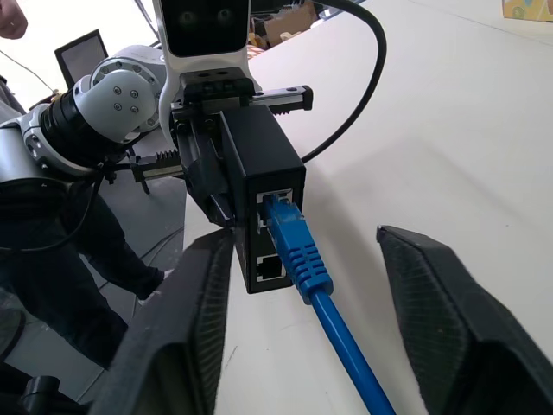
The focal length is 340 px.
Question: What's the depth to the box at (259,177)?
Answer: That's 112 mm.

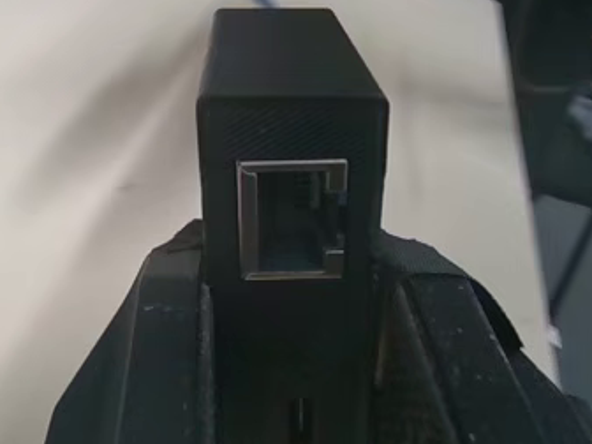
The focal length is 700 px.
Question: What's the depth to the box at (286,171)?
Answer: That's 76 mm.

